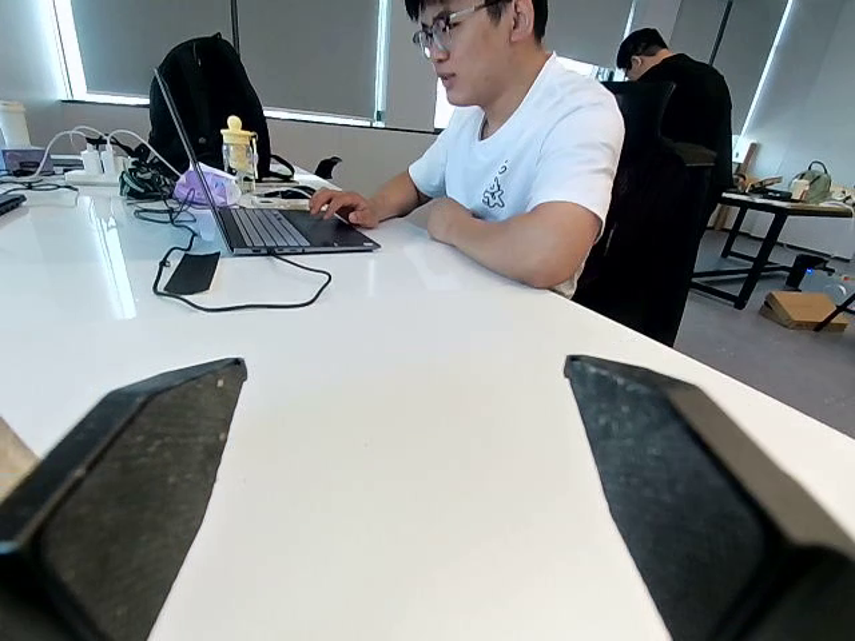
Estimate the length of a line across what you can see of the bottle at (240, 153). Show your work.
Real size ≈ 8.6 cm
Edge pixels: (223, 155), (257, 152)
Size in the image = √((257 − 223)² + (155 − 152)²) = 34 px
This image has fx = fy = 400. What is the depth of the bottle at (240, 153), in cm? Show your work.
Depth = focal length × real size ÷ size in the image = 400 × 8.6 ÷ 34 = 101.2 cm
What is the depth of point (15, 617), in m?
0.044
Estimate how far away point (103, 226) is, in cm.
67.1
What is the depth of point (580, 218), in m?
0.566
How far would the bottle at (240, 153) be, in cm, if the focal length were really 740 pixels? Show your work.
Depth = focal length × real size ÷ size in the image = 740 × 8.6 ÷ 34 = 187.2 cm
